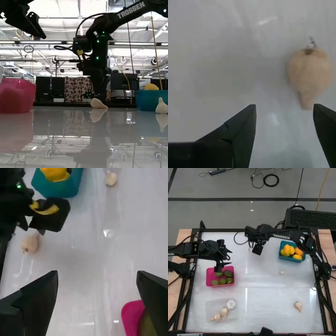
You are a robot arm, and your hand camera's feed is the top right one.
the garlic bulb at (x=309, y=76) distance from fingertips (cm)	4
